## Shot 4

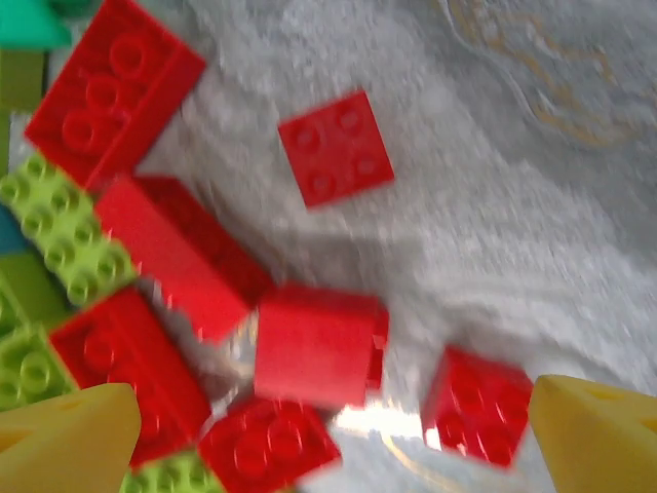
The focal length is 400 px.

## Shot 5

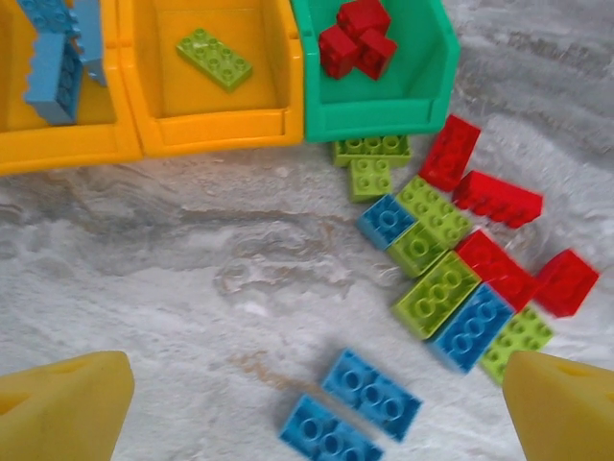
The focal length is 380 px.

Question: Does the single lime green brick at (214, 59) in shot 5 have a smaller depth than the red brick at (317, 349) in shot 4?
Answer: Nope.

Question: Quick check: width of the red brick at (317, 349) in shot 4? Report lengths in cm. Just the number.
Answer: 4.2

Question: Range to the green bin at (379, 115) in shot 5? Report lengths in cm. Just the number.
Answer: 30.0

